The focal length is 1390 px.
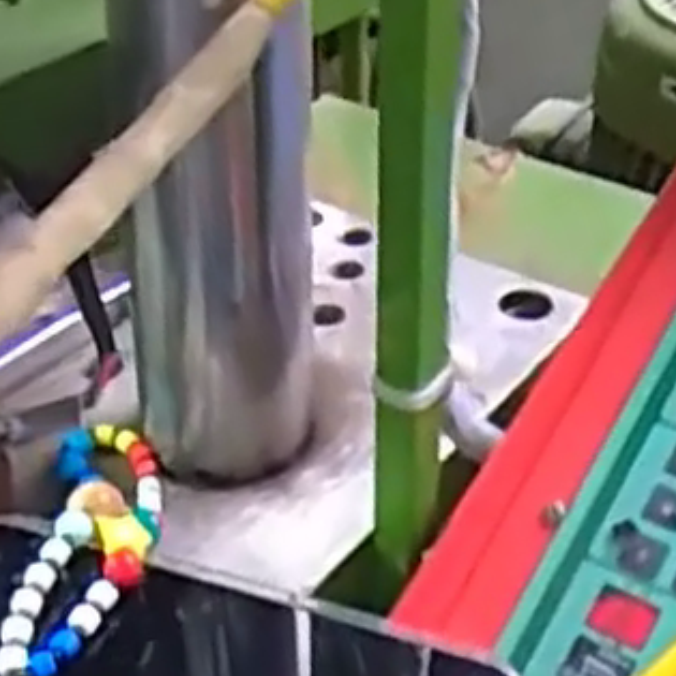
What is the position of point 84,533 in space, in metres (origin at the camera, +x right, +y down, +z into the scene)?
(-0.069, 0.053, 0.392)

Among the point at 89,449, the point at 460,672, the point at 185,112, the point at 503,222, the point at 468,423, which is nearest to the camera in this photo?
the point at 185,112

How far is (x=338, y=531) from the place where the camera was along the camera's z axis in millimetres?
416

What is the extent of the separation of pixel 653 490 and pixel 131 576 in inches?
6.06

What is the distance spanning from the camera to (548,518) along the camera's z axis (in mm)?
424

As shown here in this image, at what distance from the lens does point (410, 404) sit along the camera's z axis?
0.378 meters

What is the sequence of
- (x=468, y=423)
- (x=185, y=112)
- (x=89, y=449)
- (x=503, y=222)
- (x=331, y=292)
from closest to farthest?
(x=185, y=112) → (x=468, y=423) → (x=89, y=449) → (x=331, y=292) → (x=503, y=222)

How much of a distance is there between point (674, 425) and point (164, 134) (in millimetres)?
200

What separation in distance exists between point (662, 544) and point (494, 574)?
5.0cm

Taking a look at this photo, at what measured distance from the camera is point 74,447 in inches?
17.22

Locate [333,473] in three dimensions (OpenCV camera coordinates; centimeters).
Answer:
(-0.1, 4.2, 43.7)

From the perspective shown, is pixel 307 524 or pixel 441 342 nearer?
pixel 441 342

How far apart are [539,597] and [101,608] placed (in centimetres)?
12.5

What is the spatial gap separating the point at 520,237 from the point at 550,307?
185mm

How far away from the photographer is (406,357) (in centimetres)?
37.7

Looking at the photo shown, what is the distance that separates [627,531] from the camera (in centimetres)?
40.9

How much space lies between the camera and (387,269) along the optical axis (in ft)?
1.203

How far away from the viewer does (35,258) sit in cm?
28.6

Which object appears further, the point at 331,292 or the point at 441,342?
the point at 331,292

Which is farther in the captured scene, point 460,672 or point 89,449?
point 89,449

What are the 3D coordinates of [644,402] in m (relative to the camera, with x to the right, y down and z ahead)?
(0.096, 0.020, 0.433)

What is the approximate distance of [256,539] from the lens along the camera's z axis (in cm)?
41.7
